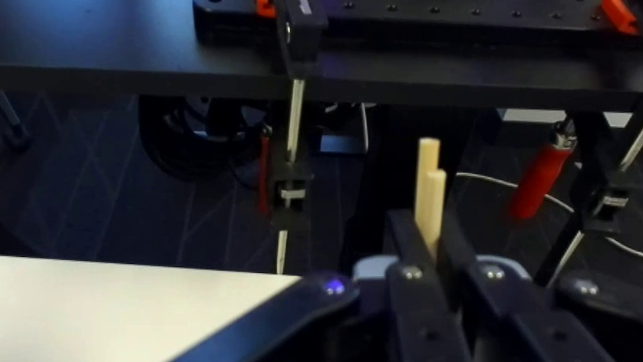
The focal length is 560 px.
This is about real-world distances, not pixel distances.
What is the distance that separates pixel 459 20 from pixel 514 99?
2.20 inches

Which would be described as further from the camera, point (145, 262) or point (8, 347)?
point (145, 262)

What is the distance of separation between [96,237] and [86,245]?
29mm

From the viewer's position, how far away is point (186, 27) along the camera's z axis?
0.32 meters

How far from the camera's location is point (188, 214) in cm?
141.0

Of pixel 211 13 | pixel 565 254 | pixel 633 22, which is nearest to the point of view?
pixel 211 13

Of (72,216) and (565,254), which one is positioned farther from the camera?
(72,216)

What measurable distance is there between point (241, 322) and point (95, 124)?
65.37 inches

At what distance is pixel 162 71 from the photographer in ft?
0.94

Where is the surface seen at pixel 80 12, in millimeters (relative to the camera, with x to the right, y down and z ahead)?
(-137, -96, 319)

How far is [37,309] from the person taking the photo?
0.33 metres

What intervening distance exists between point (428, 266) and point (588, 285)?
1.33 inches

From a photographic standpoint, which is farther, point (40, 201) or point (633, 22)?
point (40, 201)

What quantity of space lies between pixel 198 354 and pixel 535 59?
0.960 ft

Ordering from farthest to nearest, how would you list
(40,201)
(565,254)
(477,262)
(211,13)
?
(40,201), (565,254), (211,13), (477,262)

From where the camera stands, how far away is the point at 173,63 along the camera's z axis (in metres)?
0.29

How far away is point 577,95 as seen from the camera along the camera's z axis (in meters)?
0.32

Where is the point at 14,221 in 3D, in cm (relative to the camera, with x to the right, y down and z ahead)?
(-74.0, 9.7, 134.7)

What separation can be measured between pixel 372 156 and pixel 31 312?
0.903 ft

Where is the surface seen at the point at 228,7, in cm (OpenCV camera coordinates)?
(-5.2, -9.6, 31.3)

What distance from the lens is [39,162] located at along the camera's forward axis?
4.905 feet

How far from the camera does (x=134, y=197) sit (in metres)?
1.44

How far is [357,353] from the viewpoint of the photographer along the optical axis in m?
0.12
